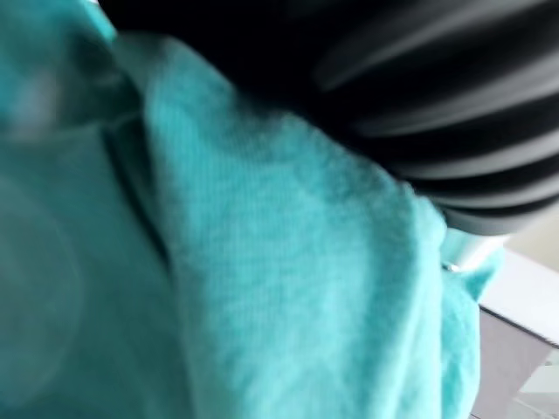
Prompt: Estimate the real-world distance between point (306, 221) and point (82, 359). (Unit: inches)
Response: 2.3

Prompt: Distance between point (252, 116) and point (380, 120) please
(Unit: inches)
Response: 1.2

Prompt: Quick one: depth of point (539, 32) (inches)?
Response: 1.8

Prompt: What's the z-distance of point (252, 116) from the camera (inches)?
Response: 2.5

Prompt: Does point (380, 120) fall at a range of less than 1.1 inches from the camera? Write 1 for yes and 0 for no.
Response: 0

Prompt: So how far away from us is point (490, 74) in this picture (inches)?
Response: 2.0

